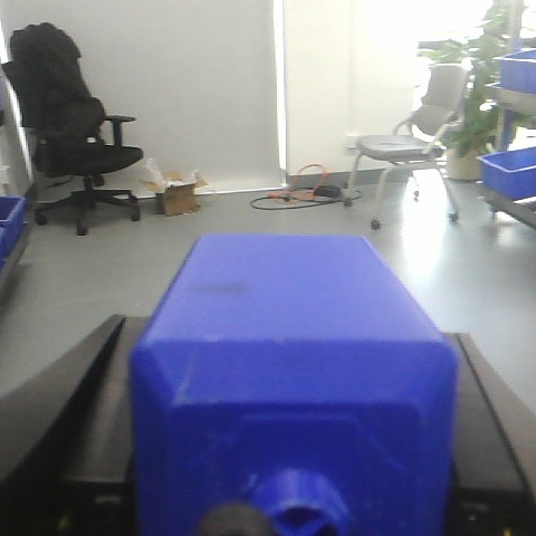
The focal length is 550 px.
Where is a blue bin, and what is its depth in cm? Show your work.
Location: (293, 376)
Edge pixels: (131, 385), (455, 385)
Span in pixels = 455 - 131 = 324 px
Physical span ≈ 4.2 cm
Depth = focal length * physical span / span in pixels = 550 * 4.2 / 324 = 7.1 cm
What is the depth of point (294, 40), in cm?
340.5
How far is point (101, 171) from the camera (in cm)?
316.2
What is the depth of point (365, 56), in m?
3.513
